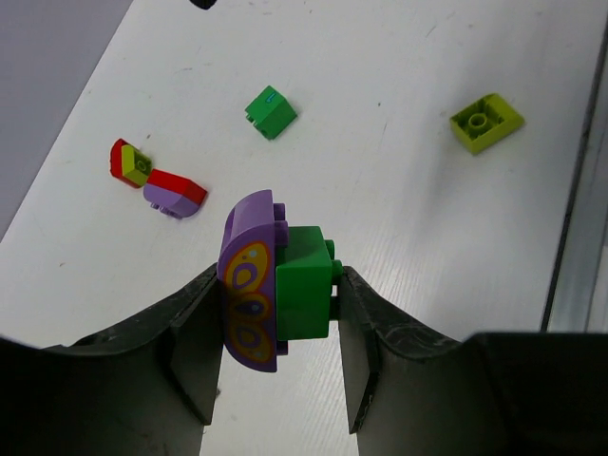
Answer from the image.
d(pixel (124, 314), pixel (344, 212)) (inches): 10.7
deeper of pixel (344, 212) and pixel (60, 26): pixel (60, 26)
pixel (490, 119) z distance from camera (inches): 12.1
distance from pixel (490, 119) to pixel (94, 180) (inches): 19.7
